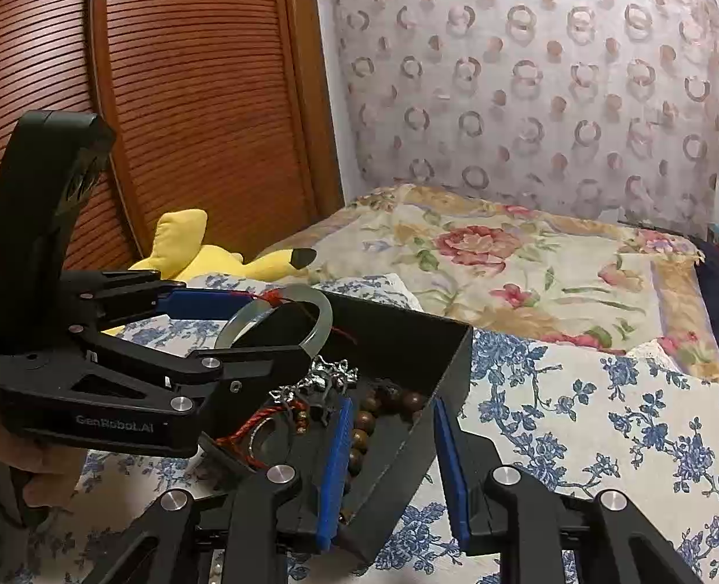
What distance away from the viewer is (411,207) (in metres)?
1.278

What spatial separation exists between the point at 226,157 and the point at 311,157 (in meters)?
0.401

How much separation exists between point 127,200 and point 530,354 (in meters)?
0.921

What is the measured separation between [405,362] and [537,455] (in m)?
0.099

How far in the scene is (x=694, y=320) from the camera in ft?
1.860

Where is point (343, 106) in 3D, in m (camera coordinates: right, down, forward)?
(-0.126, -1.192, 2.075)

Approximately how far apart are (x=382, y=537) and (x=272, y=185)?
120.3cm

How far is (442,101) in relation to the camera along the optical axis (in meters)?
1.774

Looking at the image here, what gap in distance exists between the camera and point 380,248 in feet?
3.460

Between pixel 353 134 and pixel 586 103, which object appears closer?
pixel 586 103

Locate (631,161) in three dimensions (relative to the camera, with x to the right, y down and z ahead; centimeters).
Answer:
(137.5, -71.8, 135.8)

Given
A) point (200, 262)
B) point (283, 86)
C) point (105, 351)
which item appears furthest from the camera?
point (283, 86)

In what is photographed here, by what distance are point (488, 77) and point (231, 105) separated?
135.5cm

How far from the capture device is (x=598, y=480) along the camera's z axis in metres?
0.141

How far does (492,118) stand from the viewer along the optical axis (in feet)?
5.523

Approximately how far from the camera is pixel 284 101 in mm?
1145

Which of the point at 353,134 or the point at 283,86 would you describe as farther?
the point at 353,134

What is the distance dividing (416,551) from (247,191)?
1140mm

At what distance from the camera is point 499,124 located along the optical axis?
5.514 ft

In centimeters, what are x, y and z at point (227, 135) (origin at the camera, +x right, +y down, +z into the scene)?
(-41.4, -48.8, 98.1)

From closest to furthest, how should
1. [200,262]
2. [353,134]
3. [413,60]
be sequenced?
1. [200,262]
2. [413,60]
3. [353,134]

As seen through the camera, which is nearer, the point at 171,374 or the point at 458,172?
the point at 171,374

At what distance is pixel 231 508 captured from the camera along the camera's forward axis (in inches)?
2.61
